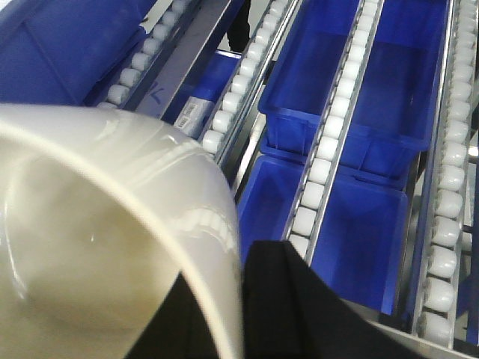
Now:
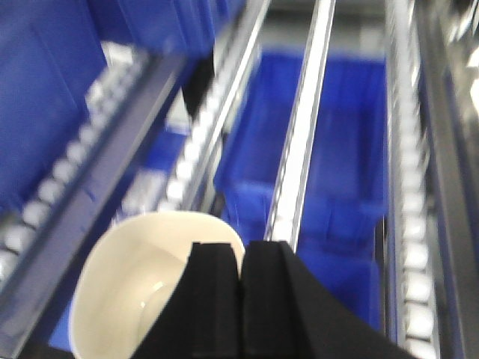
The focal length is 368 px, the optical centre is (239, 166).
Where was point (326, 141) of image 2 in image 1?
[373, 76]
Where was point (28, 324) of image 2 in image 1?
hidden
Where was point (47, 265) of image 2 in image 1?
hidden
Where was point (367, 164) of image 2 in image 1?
[413, 102]
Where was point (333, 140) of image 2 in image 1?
[380, 76]
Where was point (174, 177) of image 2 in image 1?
[228, 90]
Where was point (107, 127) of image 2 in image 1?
[168, 38]
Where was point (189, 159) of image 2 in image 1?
[243, 74]
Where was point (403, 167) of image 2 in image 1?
[452, 95]
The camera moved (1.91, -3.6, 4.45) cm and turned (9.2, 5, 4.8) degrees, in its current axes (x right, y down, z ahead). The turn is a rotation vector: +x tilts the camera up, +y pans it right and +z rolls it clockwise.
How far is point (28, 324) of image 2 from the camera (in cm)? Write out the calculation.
Match in image 1: hidden, so can't triangulate
Depth by eye: about 35.2 cm
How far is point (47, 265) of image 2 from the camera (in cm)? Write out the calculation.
Match in image 1: hidden, so can't triangulate
Depth by eye: about 39.3 cm
